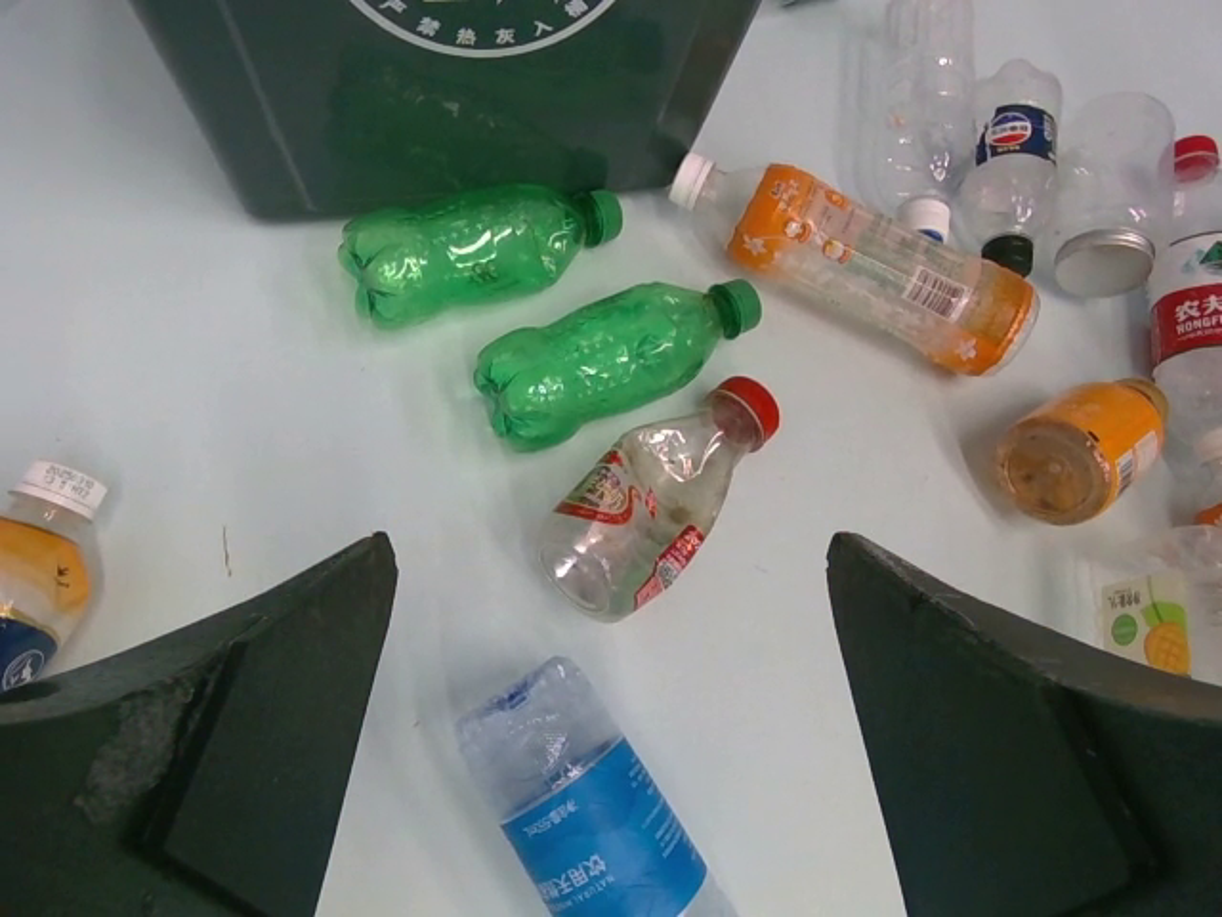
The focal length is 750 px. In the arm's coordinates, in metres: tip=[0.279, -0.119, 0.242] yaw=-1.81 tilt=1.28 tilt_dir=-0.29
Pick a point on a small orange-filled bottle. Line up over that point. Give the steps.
Small orange-filled bottle: at (1075, 453)
Going straight down, the gripper lands at: (540, 670)
Gap right in the picture ≈ 0.272 m
Gap up in the picture ≈ 0.112 m
Picture right, in the arm's axes = (cos(yaw), sin(yaw)) = (cos(-1.81), sin(-1.81)) = (-0.237, -0.972)
Picture up, in the arm's axes = (-sin(yaw), cos(yaw)) = (0.972, -0.237)
Move = gap right × picture right + gap up × picture up = 0.272 × (-0.237, -0.972) + 0.112 × (0.972, -0.237) = (0.044, -0.291) m
Goal = tip + move = (0.279, -0.119) + (0.044, -0.291) = (0.323, -0.410) m
Length of the move = √(0.044² + (-0.291)²) = 0.294 m
Lined up already (within 0.02 m)? 0.294 ≥ 0.02, so no
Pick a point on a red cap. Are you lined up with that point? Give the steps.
Red cap: at (745, 390)
Going straight down, the gripper lands at: (540, 670)
Gap right in the picture ≈ 0.103 m
Gap up in the picture ≈ 0.148 m
Picture right, in the arm's axes = (cos(yaw), sin(yaw)) = (cos(-1.81), sin(-1.81)) = (-0.237, -0.972)
Picture up, in the arm's axes = (-sin(yaw), cos(yaw)) = (0.972, -0.237)
Move = gap right × picture right + gap up × picture up = 0.103 × (-0.237, -0.972) + 0.148 × (0.972, -0.237) = (0.119, -0.135) m
Goal = tip + move = (0.279, -0.119) + (0.119, -0.135) = (0.398, -0.254) m
Length of the move = √(0.119² + (-0.135)²) = 0.180 m
Lined up (within 0.02 m)? 0.180 ≥ 0.02, so no
